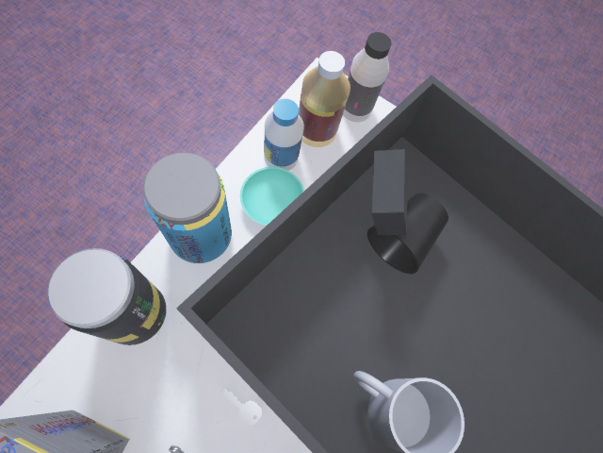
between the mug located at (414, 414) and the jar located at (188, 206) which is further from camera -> mug
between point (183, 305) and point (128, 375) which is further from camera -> point (128, 375)
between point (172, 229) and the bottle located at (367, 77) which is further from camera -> bottle located at (367, 77)
